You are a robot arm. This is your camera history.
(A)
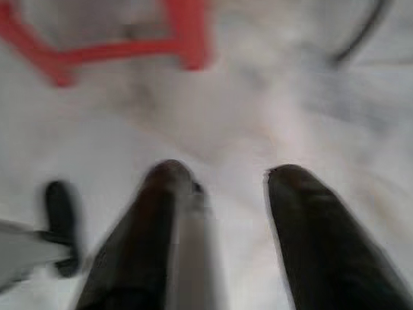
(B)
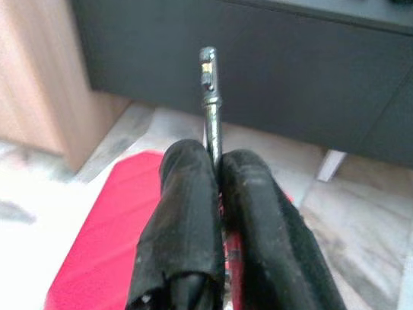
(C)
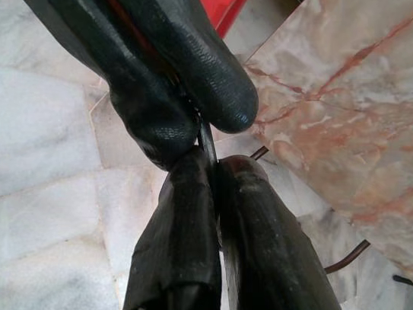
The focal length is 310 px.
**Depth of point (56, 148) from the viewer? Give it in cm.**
79.3 centimetres from the camera.

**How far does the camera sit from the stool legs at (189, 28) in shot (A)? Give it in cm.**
About 45.5 centimetres.

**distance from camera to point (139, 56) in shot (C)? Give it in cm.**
I'd estimate 8.3 centimetres.

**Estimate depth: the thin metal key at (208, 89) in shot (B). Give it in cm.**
I'd say 10.0 centimetres.

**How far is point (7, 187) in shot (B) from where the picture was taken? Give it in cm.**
Around 91.4 centimetres.

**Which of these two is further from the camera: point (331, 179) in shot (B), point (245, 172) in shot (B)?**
Point (331, 179) in shot (B) sits farther back.

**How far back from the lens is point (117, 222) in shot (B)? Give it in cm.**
I'd estimate 37.7 centimetres.

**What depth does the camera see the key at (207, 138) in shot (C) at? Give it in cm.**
Close to 10.6 centimetres.

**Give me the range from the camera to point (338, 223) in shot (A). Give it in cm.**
It's 6.5 centimetres away.

